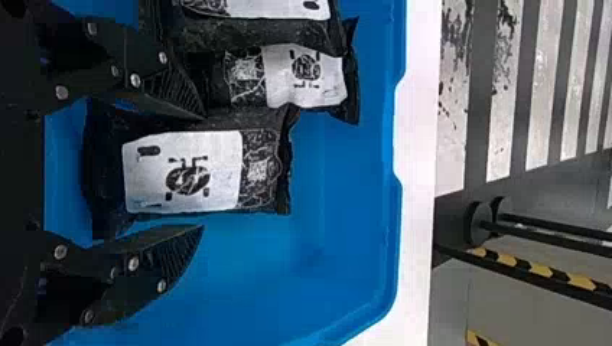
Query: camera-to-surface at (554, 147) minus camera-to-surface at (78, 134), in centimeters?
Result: ~289.6cm
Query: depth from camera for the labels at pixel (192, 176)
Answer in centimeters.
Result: ~18.3cm
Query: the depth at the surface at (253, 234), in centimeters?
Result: ~27.1cm
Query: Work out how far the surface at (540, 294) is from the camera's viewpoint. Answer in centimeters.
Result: ~189.0cm
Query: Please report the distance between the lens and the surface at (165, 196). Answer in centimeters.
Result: ~18.0cm
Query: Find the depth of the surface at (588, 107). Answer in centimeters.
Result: ~361.3cm
